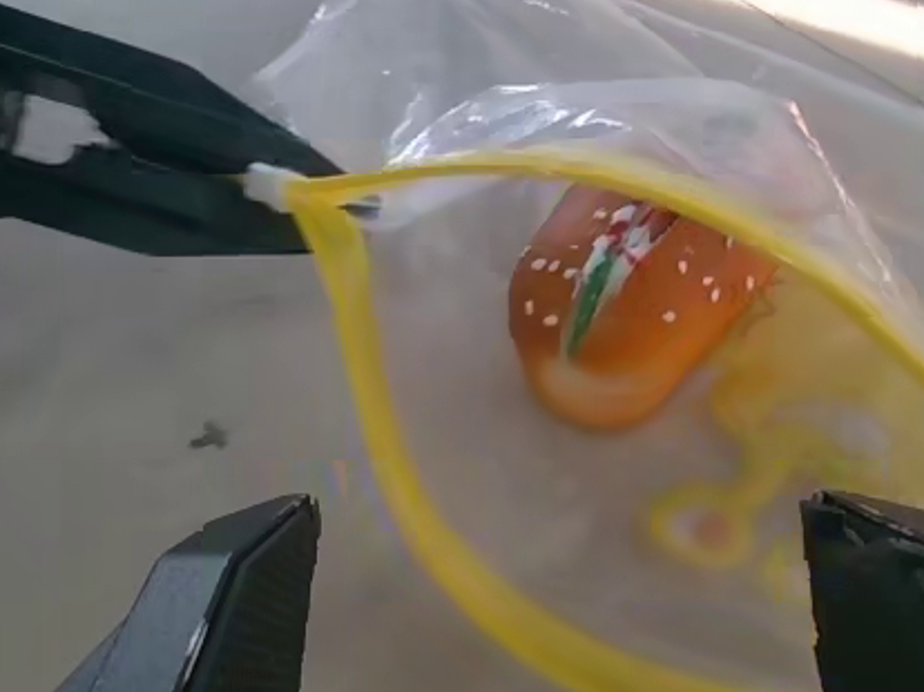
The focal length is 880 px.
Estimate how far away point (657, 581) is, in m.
0.168
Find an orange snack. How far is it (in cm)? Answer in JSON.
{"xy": [626, 289], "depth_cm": 16.9}
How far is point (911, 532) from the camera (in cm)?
7.9
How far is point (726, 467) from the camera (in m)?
0.182
